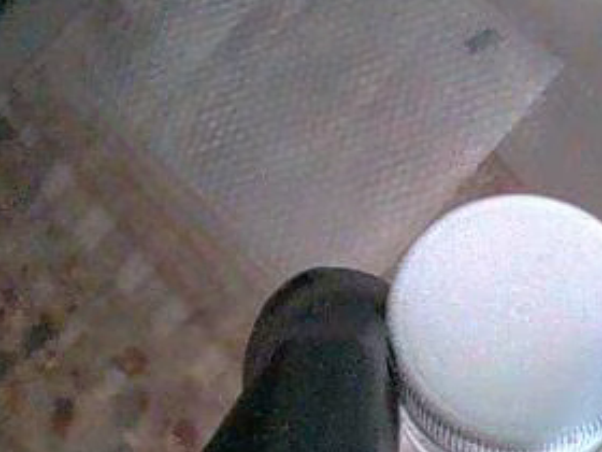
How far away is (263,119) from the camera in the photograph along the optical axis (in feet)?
2.472

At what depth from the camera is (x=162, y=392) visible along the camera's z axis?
75.2 cm

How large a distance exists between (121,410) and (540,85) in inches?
17.30

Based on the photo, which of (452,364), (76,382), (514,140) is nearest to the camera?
(452,364)

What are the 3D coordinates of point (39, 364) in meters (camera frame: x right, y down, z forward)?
(-0.221, 0.120, 0.794)

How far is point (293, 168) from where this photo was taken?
738 millimetres

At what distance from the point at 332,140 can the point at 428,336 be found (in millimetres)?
651

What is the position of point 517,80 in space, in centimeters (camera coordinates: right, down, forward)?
(17.2, -11.6, 68.2)

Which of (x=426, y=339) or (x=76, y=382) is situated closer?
(x=426, y=339)

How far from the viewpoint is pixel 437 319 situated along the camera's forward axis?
3.31 inches

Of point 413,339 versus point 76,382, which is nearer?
point 413,339

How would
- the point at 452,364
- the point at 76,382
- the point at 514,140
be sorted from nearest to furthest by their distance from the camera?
the point at 452,364
the point at 514,140
the point at 76,382

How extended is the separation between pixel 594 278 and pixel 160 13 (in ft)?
2.484

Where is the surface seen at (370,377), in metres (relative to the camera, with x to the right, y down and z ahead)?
(0.006, 0.013, 0.074)

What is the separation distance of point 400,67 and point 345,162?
0.090 m

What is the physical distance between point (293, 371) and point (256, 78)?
70.0 centimetres

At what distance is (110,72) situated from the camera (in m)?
0.810

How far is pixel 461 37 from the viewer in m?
0.703

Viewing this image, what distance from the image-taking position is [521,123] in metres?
0.679

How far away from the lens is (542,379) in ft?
0.262

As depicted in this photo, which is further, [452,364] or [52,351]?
[52,351]

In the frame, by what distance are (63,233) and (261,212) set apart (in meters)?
0.183

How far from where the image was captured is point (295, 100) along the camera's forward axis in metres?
0.746
